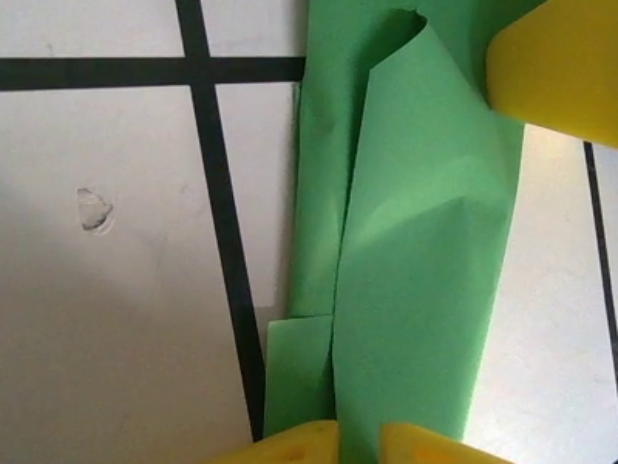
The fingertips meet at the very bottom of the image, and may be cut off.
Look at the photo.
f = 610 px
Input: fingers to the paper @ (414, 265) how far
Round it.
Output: 3 centimetres away.
